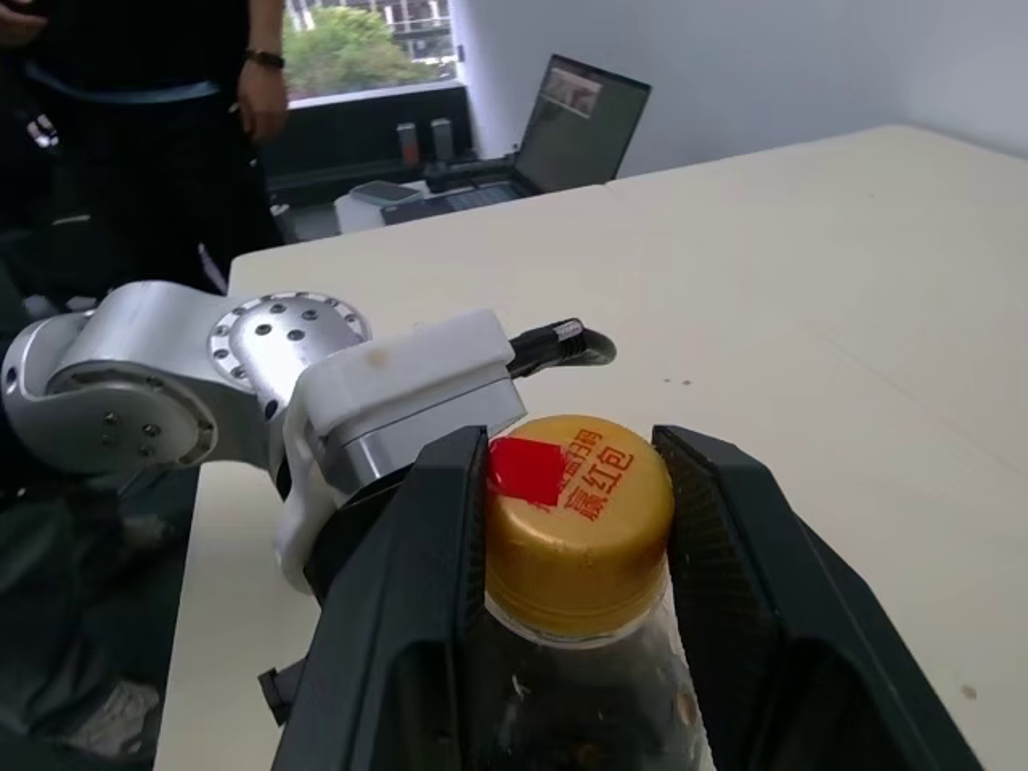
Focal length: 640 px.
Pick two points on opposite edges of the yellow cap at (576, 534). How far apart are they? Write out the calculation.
Physical size: about 3.1 cm
Edges: (565, 634), (591, 417)
Apparent size = sqrt((591 - 565)^2 + (634 - 417)^2) = 219 px
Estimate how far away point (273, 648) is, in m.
0.25
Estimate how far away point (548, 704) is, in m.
0.10
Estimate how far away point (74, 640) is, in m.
0.78
